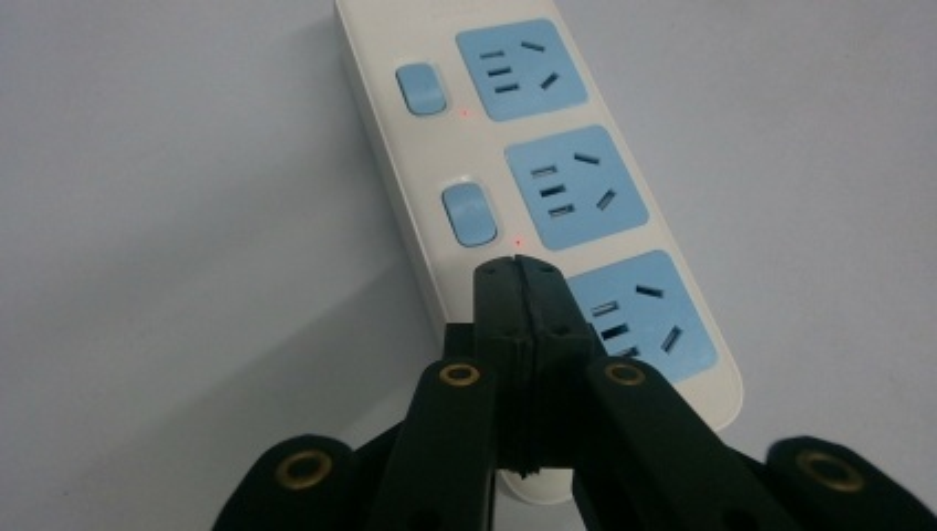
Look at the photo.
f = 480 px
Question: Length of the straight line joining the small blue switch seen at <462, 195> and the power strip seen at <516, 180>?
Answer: That's roughly 0.6 inches.

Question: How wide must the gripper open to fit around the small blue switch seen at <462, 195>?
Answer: Somewhere near 0.4 inches.

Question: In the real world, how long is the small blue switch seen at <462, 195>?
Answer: 0.7 inches or so.

